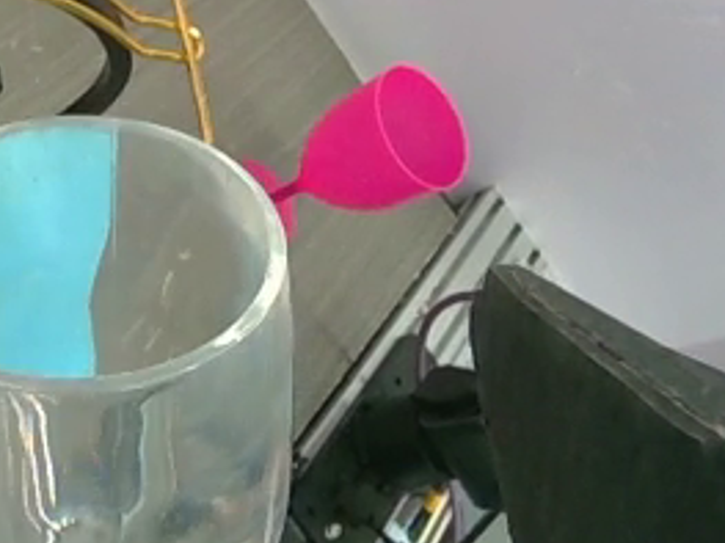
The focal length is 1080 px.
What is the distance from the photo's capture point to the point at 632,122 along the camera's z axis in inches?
36.41

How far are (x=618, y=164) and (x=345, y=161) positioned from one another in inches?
13.38

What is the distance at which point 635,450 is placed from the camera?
10.6cm

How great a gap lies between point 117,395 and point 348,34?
84.5 centimetres

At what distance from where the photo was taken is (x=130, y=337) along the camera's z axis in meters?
0.181

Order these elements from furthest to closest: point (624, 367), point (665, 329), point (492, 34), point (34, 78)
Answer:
point (665, 329) → point (492, 34) → point (34, 78) → point (624, 367)

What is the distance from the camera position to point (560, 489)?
0.125 meters

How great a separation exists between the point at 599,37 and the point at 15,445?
0.823 meters

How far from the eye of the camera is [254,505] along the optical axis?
163 millimetres

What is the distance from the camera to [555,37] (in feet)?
2.977

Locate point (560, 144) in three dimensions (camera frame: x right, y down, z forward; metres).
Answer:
(0.168, -0.111, 0.963)

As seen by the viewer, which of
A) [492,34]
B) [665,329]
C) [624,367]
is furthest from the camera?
[665,329]

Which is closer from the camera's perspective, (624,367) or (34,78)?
(624,367)

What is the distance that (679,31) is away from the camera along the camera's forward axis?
0.865 meters

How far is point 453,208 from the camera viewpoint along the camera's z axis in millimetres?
1010

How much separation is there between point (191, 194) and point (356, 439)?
0.634 m

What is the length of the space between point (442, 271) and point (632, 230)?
0.576ft

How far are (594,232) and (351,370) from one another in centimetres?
29.8

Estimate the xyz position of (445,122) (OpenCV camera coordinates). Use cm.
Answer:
(5.2, -9.8, 71.5)

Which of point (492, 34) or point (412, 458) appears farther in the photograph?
point (492, 34)

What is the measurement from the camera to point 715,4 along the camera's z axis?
0.840m

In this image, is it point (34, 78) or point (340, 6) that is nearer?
point (34, 78)

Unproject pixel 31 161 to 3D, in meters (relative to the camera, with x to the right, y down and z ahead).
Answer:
(-0.050, -0.017, 0.160)
